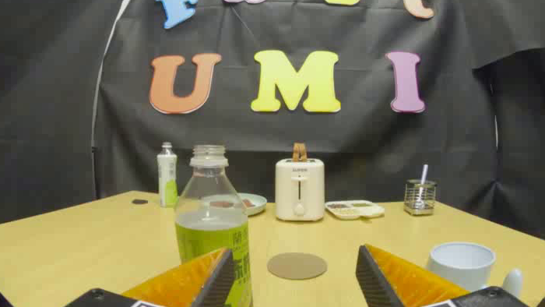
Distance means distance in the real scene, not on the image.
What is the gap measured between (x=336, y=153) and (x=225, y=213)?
2.542 ft

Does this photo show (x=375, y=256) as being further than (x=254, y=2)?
No

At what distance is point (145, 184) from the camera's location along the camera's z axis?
931 mm

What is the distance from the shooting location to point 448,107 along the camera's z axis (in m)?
0.851

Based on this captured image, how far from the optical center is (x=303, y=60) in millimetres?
929

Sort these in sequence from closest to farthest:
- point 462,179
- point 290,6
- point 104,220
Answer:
1. point 104,220
2. point 462,179
3. point 290,6

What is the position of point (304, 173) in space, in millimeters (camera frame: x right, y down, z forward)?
(78, 56, 607)

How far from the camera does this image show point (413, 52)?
0.880 m

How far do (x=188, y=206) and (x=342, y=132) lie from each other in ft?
2.630

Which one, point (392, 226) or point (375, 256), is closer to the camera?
point (375, 256)

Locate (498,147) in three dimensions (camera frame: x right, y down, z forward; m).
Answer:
(0.967, -0.027, 0.749)

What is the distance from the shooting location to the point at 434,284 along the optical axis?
0.266 feet

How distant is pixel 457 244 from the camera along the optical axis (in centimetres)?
20.8

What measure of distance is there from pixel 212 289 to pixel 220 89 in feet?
3.036

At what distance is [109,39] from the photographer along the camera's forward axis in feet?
2.931

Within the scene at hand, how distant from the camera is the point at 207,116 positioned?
3.051ft

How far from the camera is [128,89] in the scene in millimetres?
921

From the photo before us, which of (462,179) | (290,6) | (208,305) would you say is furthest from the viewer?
(290,6)

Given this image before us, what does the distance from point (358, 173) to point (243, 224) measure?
0.787 meters

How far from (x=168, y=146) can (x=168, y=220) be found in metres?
0.269

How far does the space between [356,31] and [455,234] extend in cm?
96.0

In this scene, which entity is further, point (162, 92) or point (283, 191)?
point (162, 92)

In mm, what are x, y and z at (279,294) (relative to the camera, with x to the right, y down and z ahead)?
(3, 198, 260)
